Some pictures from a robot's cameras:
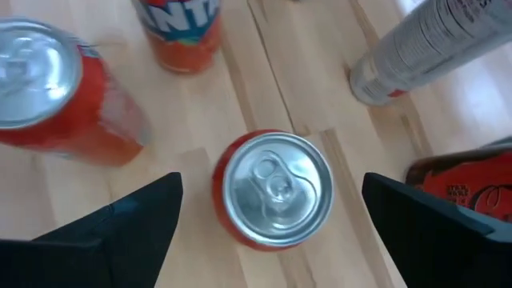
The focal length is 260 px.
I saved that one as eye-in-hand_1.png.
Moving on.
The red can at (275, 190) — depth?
122 millimeters
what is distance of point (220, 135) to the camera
248 millimeters
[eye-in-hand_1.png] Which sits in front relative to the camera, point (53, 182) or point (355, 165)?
point (53, 182)
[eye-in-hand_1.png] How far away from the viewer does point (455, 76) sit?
307 millimeters
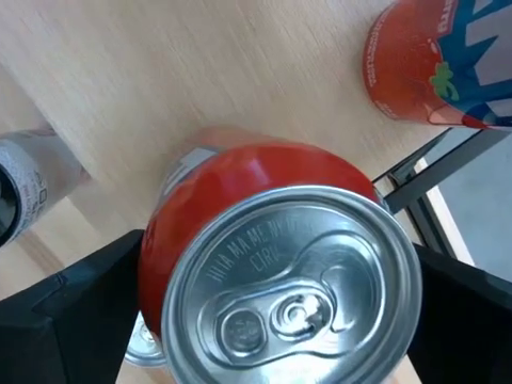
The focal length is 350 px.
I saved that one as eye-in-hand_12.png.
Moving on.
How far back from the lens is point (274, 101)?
186 millimeters
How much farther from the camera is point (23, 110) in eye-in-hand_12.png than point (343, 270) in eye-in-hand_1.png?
42 millimeters
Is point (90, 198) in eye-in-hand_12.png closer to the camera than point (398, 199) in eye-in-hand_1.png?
no
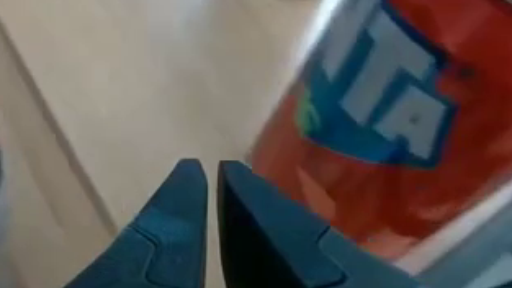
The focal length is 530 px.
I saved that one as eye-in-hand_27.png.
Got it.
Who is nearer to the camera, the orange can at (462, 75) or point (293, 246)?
point (293, 246)
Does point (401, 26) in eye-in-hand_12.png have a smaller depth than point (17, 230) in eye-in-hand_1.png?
yes
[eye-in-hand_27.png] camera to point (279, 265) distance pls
69 millimeters
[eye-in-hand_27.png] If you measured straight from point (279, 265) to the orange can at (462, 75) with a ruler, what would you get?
69 millimeters
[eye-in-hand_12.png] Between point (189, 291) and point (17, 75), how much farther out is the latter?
83 millimeters
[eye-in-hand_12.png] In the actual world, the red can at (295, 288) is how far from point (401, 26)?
133 millimeters
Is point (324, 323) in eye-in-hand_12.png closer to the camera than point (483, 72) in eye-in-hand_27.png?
yes
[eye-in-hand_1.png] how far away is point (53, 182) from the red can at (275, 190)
204 millimeters
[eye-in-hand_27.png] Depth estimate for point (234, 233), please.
88 millimeters
